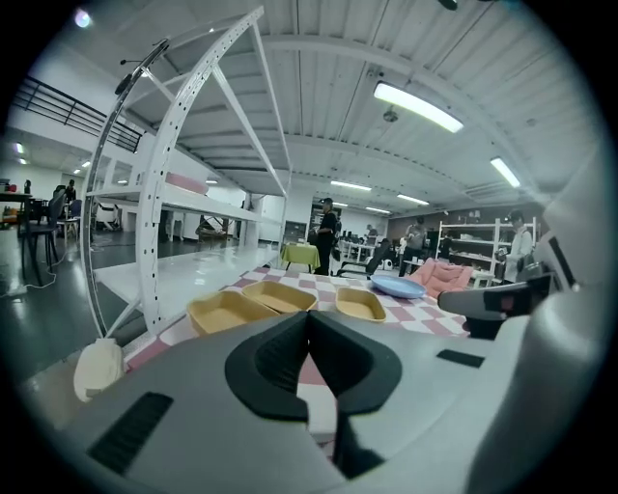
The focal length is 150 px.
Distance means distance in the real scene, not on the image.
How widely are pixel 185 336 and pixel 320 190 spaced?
525.4 cm

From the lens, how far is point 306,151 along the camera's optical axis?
3.21 meters

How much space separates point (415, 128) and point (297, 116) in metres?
2.00

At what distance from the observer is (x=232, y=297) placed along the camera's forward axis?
289mm

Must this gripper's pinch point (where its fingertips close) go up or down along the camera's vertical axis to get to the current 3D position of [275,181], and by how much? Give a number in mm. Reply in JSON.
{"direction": "up", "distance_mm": 657}

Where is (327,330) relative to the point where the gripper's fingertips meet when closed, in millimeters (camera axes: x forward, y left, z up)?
(-30, -5, 0)

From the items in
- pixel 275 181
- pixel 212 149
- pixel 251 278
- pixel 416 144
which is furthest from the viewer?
pixel 416 144

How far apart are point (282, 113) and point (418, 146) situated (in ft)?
8.49

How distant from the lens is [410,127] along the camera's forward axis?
170.8cm

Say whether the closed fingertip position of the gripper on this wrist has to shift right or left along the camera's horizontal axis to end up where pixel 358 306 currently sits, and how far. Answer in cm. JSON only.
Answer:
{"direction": "right", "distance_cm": 14.3}

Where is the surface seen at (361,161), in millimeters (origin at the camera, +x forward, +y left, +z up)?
(3237, -1367, 2018)

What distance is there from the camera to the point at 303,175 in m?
4.59

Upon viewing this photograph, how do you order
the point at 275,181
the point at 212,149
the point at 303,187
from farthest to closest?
the point at 303,187 → the point at 275,181 → the point at 212,149

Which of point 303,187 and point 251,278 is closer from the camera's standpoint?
point 251,278

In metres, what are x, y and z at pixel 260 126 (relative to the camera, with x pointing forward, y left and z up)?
(1.084, 0.421, 1.050)

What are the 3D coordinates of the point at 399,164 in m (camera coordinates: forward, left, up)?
(2.665, -2.034, 1.716)

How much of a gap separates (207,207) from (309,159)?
3.83 m

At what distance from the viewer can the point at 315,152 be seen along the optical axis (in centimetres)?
321.0

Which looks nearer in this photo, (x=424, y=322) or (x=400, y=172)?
(x=424, y=322)

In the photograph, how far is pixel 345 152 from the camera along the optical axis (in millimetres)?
2755

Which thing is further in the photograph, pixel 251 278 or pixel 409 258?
pixel 409 258

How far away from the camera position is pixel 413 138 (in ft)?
6.34

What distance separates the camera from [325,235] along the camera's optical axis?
291.2 cm

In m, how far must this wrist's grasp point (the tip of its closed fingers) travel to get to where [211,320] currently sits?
0.25

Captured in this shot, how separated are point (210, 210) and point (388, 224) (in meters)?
5.86

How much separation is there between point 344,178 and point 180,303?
4978 mm

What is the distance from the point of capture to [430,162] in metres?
2.44
